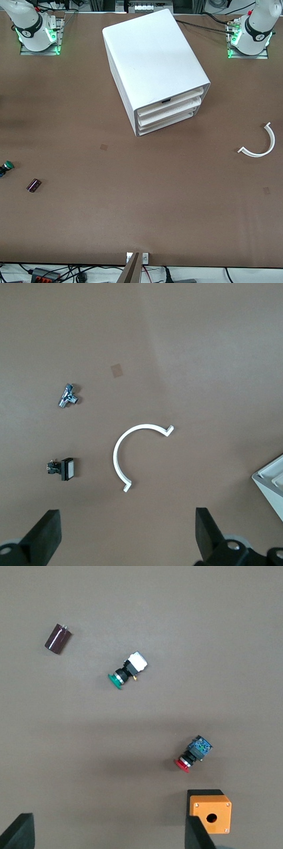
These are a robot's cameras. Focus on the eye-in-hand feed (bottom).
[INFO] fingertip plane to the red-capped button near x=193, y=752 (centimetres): 36.8
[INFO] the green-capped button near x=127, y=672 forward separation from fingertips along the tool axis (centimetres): 36.3
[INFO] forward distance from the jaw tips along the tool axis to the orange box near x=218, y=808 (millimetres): 341
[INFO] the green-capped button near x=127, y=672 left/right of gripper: right
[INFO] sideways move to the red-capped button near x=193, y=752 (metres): right: 0.149
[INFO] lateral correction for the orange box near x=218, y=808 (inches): right: 7.7
